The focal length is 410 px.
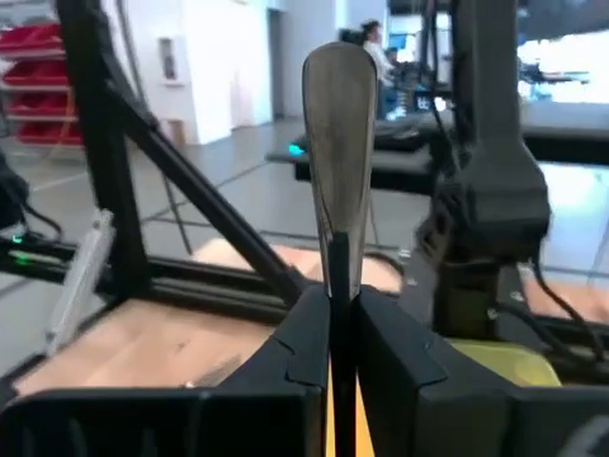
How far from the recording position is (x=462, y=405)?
5.0 centimetres

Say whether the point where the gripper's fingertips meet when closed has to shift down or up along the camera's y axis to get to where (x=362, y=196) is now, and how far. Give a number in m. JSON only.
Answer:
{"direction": "up", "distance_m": 0.026}

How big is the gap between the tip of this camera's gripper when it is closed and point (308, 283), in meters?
0.308

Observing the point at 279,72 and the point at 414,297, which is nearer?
the point at 414,297

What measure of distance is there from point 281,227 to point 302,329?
98.47 inches

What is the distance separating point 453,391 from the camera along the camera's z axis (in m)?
0.056

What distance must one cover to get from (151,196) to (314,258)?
3.174 m

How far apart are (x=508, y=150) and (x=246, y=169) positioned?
347.9cm

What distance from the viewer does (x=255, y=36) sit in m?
4.786

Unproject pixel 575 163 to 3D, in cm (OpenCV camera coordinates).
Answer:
(45.7, -11.0, 68.6)

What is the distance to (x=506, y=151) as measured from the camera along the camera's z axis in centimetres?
31.3

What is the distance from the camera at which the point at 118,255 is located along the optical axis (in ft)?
1.487

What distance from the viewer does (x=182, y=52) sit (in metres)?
4.152

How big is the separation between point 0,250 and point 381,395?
633mm

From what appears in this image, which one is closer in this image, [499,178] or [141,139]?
[499,178]

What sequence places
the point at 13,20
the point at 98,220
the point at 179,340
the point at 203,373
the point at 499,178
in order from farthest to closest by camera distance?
the point at 13,20 > the point at 98,220 > the point at 179,340 > the point at 203,373 > the point at 499,178

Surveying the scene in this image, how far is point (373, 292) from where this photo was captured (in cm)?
9.9

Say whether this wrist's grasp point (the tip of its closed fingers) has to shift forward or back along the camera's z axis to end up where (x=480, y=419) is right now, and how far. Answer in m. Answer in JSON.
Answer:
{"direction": "back", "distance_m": 0.065}

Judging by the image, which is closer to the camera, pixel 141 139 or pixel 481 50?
pixel 481 50

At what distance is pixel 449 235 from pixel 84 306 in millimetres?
361

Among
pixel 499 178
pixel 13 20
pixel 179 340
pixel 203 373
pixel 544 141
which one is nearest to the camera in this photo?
pixel 499 178

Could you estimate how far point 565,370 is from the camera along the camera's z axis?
13.27 inches

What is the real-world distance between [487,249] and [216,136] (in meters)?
4.566

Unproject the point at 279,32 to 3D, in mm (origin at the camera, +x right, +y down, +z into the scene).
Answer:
(-281, -2237, 4695)

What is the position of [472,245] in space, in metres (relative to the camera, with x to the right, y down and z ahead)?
(0.130, 0.013, 0.318)

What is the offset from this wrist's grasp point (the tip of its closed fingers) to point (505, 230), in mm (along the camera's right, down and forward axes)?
(140, -18, 197)

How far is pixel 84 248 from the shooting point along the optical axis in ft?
1.398
